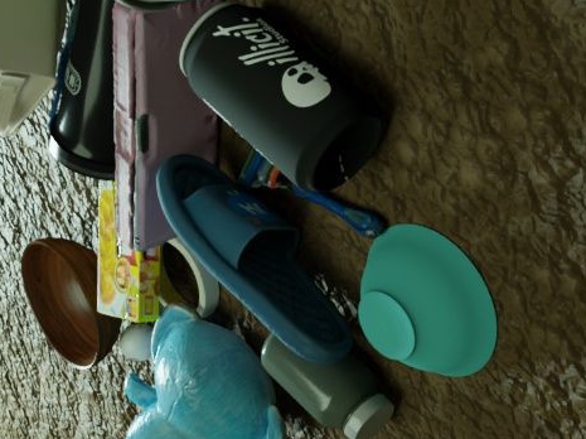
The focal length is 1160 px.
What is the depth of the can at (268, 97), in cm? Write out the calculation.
Edges: (196, 21), (362, 168)
Real size parallel to the image plane: about 16.0 cm
Apparent size = sqrt((362 - 196)^2 + (168 - 21)^2) = 222 px
Distance = focal length * real size / apparent size = 1160 * 16.0 / 222 = 83.6 cm
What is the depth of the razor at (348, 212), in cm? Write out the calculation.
Edges: (243, 164), (379, 234)
Real size parallel to the image plane: about 11.9 cm
Apparent size = sqrt((379 - 243)^2 + (234 - 164)^2) = 153 px
Distance = focal length * real size / apparent size = 1160 * 11.9 / 153 = 90.2 cm
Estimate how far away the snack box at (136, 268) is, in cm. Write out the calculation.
Edges: (112, 187), (109, 317)
Real size parallel to the image plane: about 12.4 cm
Apparent size = sqrt((112 - 109)^2 + (317 - 187)^2) = 130 px
Distance = focal length * real size / apparent size = 1160 * 12.4 / 130 = 110.6 cm
